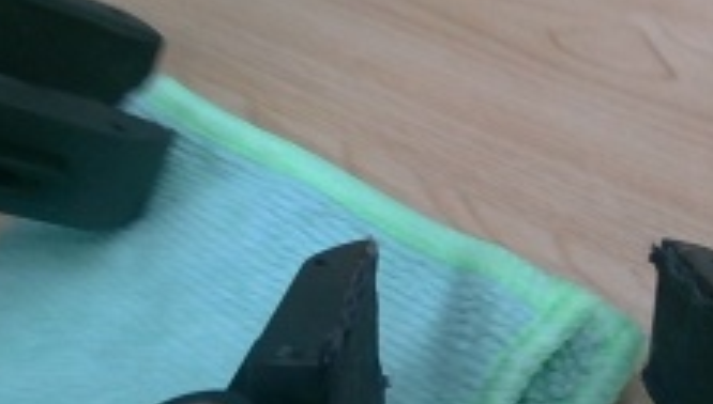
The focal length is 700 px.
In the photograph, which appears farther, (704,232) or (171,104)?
(171,104)

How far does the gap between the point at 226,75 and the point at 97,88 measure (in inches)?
1.17

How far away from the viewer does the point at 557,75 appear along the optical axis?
15.7 centimetres

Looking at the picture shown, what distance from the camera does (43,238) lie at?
6.13 inches

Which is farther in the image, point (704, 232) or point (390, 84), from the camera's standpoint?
point (390, 84)

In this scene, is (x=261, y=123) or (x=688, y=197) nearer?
(x=688, y=197)

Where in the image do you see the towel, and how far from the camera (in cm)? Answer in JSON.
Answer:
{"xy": [101, 338], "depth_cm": 12.6}

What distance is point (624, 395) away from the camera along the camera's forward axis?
9.4cm

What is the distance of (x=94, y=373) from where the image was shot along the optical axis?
0.396ft

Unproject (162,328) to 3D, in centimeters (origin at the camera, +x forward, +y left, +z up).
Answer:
(12.3, 3.2, -2.2)

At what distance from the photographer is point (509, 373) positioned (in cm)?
9.1

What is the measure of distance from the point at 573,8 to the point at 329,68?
0.202ft

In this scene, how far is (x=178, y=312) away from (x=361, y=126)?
6.1cm

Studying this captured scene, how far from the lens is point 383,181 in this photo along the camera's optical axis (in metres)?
0.152

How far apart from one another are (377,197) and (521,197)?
32 mm

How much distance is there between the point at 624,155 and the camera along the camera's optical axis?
0.140 metres

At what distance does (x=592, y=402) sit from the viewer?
9.2 cm

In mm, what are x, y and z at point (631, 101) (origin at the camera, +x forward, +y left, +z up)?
(148, -60, 22)
